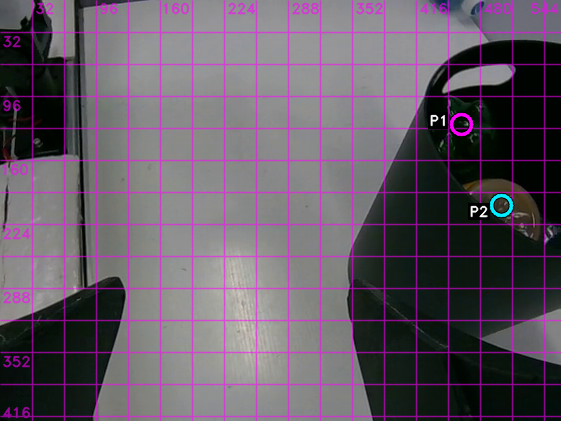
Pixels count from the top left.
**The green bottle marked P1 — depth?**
0.312 m.

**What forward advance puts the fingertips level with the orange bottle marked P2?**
0.116 m.

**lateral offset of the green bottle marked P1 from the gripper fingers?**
0.174 m right.

